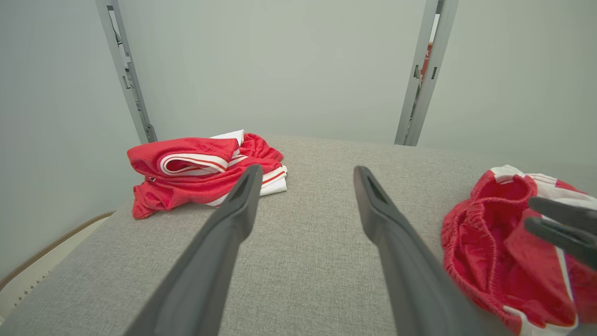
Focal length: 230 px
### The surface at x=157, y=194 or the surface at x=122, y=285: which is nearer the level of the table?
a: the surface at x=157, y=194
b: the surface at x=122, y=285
b: the surface at x=122, y=285

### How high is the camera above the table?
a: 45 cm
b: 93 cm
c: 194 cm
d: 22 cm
d: 22 cm

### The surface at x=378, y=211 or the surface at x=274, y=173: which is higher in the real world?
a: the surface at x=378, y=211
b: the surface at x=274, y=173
a: the surface at x=378, y=211

